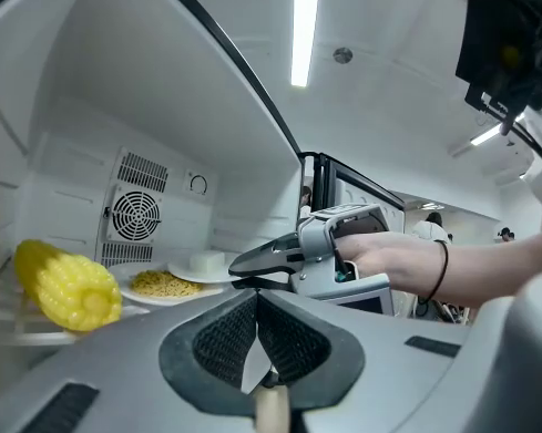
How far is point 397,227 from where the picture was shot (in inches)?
17.83

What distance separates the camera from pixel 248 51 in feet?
5.578

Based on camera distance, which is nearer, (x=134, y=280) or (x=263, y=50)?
(x=134, y=280)

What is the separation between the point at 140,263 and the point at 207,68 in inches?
11.81

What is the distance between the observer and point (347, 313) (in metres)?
0.075

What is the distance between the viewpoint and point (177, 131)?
0.211m

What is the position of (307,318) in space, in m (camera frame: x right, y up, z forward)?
(0.018, -0.049, 0.074)

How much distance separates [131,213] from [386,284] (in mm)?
313

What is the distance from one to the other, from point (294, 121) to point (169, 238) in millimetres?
3093

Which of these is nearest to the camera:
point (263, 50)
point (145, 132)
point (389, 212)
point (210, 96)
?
point (210, 96)

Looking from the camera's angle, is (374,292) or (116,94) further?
(116,94)

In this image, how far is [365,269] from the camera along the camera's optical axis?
4.96 inches

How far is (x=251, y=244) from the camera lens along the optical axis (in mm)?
327

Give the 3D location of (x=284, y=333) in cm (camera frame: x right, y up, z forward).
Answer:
(0.8, -6.5, 8.3)

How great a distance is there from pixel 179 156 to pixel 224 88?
20.0cm

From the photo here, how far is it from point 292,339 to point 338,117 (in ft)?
11.276

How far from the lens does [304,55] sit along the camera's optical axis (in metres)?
1.276

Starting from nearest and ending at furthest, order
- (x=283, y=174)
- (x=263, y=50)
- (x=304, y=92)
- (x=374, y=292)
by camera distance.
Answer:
(x=374, y=292)
(x=283, y=174)
(x=263, y=50)
(x=304, y=92)

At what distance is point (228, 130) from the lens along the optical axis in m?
0.211

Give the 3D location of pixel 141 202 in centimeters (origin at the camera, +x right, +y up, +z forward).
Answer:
(-21.1, 2.1, 22.6)

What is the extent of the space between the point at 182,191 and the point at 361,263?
32.1 centimetres

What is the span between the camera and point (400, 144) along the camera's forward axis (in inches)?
99.49

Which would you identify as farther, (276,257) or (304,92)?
(304,92)
